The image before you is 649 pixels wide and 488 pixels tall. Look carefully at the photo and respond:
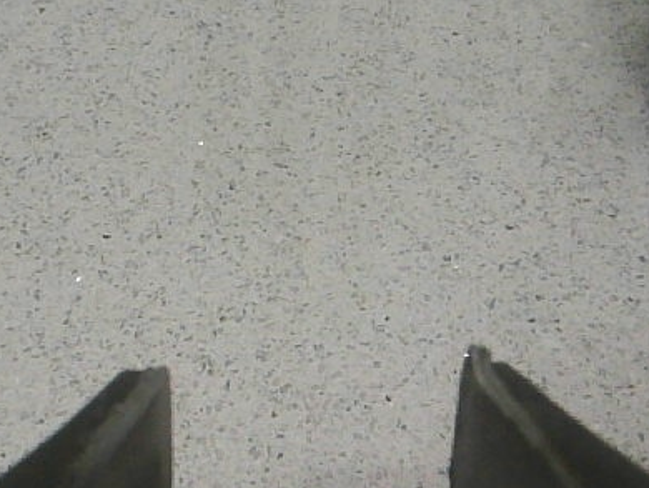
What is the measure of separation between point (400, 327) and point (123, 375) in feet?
0.673

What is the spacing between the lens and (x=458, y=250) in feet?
1.084

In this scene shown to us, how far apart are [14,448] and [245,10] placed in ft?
0.775

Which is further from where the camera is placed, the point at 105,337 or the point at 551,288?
the point at 551,288

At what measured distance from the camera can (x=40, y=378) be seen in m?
0.291

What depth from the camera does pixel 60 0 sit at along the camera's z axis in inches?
15.93

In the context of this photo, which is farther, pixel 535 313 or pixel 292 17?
pixel 292 17

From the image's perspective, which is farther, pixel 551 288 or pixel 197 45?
pixel 197 45

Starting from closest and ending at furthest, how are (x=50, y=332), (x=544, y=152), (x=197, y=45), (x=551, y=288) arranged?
(x=50, y=332), (x=551, y=288), (x=544, y=152), (x=197, y=45)

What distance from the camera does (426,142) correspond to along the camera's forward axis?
36.3 centimetres

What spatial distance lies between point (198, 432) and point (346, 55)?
0.650ft

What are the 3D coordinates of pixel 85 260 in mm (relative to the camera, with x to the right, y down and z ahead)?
(-94, 6, 319)

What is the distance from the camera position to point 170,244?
326mm

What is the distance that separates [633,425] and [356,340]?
3.99 inches

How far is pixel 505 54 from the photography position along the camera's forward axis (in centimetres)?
39.8

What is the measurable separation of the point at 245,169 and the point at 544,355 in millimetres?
144

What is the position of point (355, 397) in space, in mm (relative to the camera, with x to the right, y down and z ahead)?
(11, 55, 293)

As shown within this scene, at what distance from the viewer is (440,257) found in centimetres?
32.8

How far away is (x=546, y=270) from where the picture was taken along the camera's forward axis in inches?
12.89

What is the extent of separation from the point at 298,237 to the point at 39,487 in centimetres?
25.0

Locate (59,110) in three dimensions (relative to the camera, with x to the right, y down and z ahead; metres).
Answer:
(-0.119, -0.060, 0.363)

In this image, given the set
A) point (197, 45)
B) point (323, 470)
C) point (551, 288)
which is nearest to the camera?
point (323, 470)

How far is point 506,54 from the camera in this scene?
0.398 m
